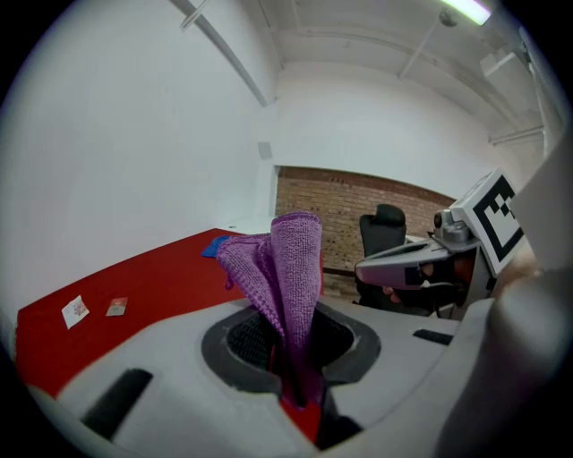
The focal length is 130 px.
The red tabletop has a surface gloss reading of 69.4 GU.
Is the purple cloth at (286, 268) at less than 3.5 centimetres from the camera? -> No.
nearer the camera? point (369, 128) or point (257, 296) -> point (257, 296)
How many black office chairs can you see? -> One.
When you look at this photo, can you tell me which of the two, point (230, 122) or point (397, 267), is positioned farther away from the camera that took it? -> point (230, 122)
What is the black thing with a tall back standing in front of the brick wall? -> It is an office chair.
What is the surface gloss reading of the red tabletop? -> 69.4 GU.
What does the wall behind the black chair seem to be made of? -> It seems to be made of brick.
